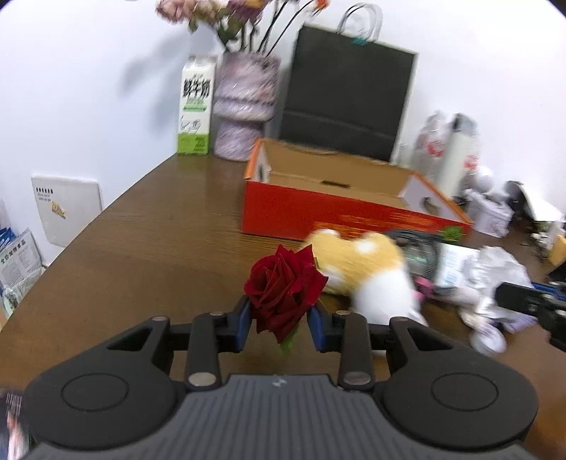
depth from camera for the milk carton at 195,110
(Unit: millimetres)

508 mm

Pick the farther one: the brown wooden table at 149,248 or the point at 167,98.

the point at 167,98

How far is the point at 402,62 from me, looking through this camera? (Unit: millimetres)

416 mm

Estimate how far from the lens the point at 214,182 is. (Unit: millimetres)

446 mm

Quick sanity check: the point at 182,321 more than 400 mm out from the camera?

no

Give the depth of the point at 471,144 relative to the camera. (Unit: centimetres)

46.3 cm

